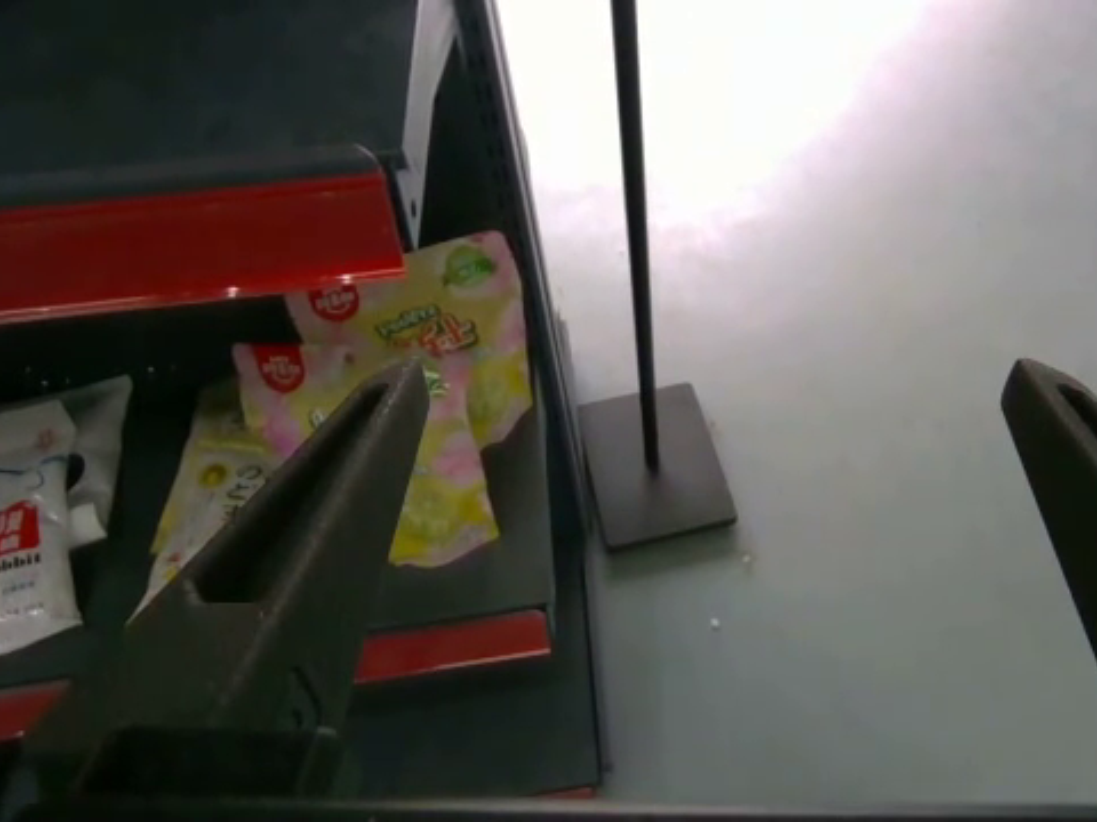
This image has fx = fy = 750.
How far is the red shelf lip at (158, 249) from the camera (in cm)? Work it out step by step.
Actual size ≈ 3.9 cm
Opposite edges: (153, 196), (165, 304)
Size in pixels = √((165 - 153)² + (304 - 196)²) = 109 px
Distance = focal length × actual size / size in pixels = 750 × 3.9 / 109 = 26.8 cm
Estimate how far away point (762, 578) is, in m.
1.088
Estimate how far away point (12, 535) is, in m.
0.595
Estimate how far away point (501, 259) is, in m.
0.591
